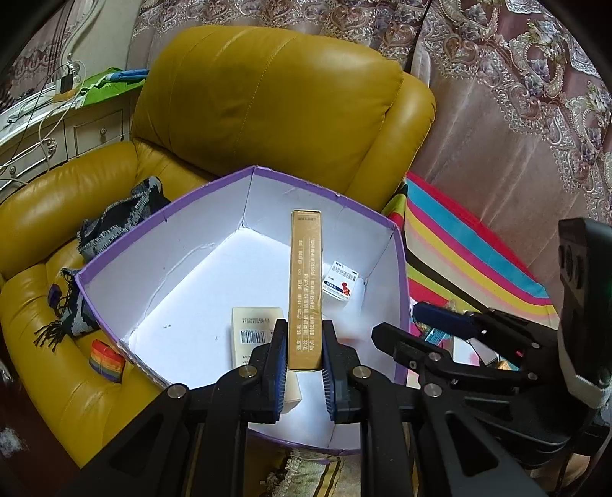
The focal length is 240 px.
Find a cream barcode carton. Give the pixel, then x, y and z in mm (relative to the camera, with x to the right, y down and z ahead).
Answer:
(254, 329), at (-43, 60, 206)

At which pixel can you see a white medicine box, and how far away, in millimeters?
(340, 281), 309 millimeters

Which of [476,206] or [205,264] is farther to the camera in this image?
[476,206]

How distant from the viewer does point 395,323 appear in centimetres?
20.3

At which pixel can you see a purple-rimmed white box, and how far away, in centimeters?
[398,264], 26.3 centimeters

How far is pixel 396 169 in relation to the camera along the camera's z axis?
0.421 metres

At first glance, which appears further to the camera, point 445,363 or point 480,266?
point 480,266

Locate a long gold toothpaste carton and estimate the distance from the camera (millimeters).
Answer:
(305, 283), 110 millimeters

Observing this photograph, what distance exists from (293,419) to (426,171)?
0.724 m

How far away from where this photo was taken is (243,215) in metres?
0.387

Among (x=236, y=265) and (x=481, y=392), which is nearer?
(x=481, y=392)

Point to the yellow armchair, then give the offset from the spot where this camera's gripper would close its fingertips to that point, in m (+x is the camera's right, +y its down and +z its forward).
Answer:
(268,99), offset (-0.061, -0.325, 0.214)

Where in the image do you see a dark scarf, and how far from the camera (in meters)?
(111, 222), 0.359 meters

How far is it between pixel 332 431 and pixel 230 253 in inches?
10.99

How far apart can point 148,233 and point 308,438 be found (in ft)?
0.825

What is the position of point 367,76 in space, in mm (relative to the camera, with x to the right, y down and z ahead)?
(117, -335, 312)

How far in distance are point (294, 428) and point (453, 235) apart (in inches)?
28.01

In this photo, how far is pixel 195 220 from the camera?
0.263 meters

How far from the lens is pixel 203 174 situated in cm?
50.6

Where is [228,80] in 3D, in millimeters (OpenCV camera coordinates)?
(-144, -354, 340)

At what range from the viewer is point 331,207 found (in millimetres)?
353

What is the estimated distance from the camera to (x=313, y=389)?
0.739 feet

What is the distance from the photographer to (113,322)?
0.545 ft
